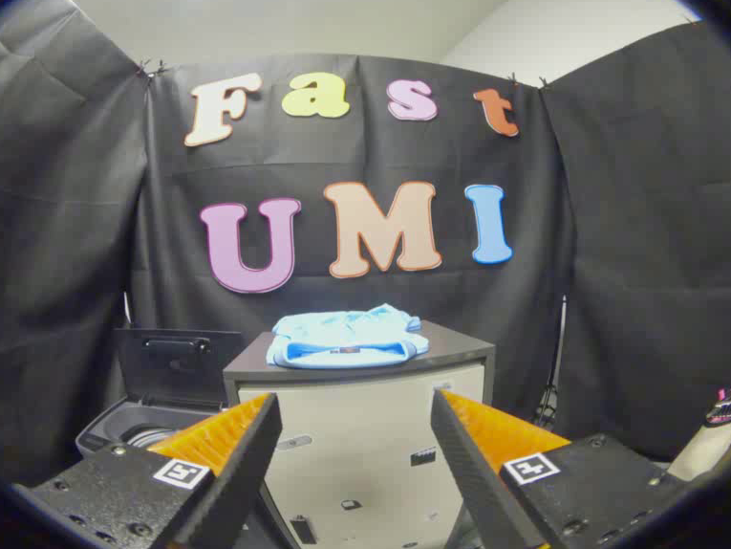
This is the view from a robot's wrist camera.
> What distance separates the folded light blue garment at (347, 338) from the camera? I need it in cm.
Close to 45.9 centimetres.
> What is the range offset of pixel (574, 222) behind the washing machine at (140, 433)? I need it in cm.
The gap is 50.4 centimetres.
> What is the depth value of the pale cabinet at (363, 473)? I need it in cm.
It's 39.6 centimetres away.
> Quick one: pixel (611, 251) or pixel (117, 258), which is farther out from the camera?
That would be pixel (611, 251).
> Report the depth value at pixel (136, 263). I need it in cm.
The depth is 76.5 centimetres.
